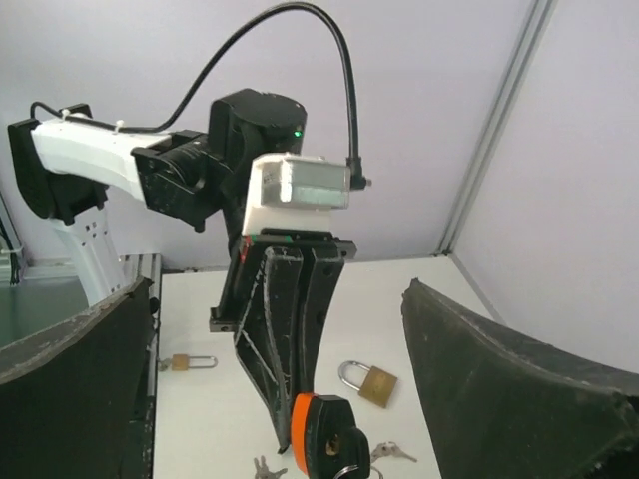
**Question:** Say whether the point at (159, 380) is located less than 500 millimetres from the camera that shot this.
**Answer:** No

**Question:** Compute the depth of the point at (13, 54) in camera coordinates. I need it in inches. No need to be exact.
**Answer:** 26 inches

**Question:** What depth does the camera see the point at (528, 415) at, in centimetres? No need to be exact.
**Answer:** 8 centimetres

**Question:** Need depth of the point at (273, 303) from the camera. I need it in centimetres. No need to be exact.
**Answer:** 26 centimetres

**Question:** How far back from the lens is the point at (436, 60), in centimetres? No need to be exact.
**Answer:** 85 centimetres

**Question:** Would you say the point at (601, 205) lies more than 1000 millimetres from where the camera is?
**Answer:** No

